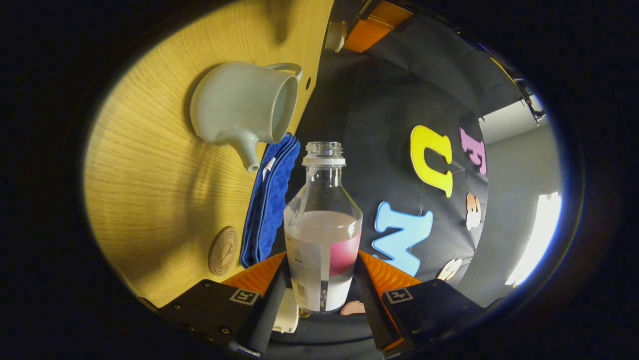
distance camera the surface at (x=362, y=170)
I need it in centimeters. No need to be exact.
~55 cm
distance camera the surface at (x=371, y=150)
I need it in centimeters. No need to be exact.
~56 cm
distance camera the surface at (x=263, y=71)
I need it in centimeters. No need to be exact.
~7 cm
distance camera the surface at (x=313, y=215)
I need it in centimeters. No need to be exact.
~10 cm
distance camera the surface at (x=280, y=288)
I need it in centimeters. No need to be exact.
~9 cm
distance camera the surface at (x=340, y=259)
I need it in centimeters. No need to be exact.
~9 cm
